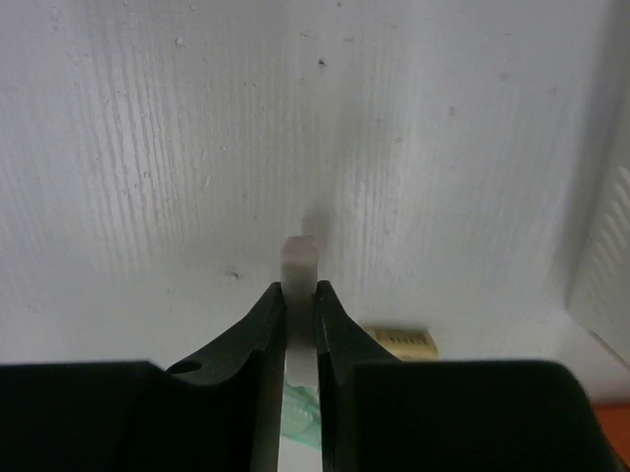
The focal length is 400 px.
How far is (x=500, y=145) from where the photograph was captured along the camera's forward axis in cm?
14.3

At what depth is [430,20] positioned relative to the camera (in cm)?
12.5

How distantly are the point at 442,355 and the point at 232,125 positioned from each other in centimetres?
14.0

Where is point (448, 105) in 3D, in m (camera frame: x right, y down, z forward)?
(0.046, -0.045, 0.136)

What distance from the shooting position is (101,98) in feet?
0.43

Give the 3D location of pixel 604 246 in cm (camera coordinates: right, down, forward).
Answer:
(11.2, 0.4, 15.1)

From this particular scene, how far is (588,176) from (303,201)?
0.11m

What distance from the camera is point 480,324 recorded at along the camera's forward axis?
179mm

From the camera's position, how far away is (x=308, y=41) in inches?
4.97

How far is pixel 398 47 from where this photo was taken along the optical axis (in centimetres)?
12.8

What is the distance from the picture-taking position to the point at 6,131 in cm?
13.5

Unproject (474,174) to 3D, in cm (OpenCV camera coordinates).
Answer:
(6.0, -2.3, 14.8)

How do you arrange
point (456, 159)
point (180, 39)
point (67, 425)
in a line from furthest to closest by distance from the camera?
1. point (456, 159)
2. point (180, 39)
3. point (67, 425)

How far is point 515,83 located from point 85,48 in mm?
142

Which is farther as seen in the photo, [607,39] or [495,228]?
[495,228]

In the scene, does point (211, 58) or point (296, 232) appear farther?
point (296, 232)

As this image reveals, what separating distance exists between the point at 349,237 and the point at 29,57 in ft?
0.41

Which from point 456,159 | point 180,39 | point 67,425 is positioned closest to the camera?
point 67,425

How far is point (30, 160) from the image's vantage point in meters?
0.14

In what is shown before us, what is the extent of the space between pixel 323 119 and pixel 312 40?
0.03m

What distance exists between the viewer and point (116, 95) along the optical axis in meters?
0.13

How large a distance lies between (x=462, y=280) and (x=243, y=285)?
0.09 m

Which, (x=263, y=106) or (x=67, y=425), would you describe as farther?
(x=263, y=106)
